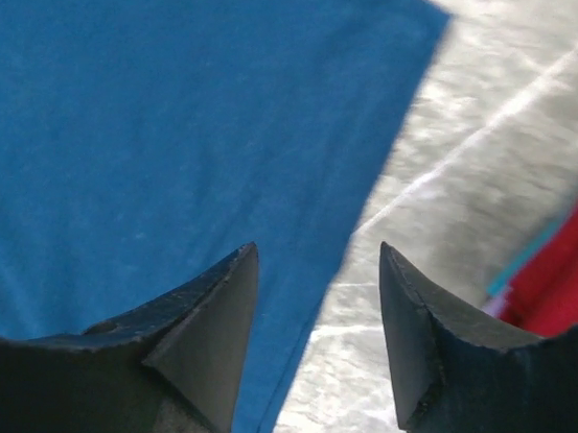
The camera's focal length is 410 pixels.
**Along the gripper's pointing direction, how far is the fingertip plane from the blue cloth at [193, 106] in centimetres? Leave out the unit.**
9.6

**is the blue cloth at [193, 106] left of the jaws
Reply YES or NO.**
YES

